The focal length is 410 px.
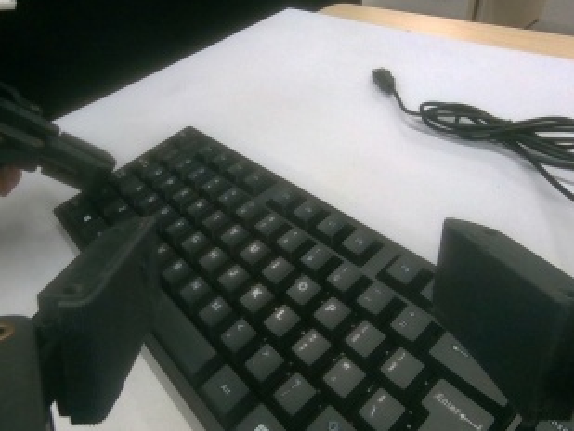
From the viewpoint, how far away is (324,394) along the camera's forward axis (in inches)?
6.58

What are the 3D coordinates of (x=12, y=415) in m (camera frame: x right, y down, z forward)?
(-0.031, 0.023, 0.044)

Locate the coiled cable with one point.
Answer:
(517, 130)

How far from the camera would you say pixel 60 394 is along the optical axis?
0.210 feet

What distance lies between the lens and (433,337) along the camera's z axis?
0.175 meters

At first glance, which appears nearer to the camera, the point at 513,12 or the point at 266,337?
the point at 266,337

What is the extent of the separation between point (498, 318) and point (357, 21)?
1.613 ft

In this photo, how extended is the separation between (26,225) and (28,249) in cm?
3.0

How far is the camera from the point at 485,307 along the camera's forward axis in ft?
0.283

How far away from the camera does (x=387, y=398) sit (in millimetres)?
159

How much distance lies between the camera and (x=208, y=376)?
0.179 metres

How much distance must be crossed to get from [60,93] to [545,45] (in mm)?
526

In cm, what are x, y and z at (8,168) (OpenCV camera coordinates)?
(-18.0, -3.1, 24.8)

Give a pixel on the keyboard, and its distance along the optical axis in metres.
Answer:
(257, 261), 0.216 metres

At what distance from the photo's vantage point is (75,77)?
460 mm

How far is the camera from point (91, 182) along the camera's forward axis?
0.264m

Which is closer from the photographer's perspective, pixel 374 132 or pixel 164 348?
pixel 164 348

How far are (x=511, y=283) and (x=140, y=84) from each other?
1.512ft

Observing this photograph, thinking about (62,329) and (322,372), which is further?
(322,372)
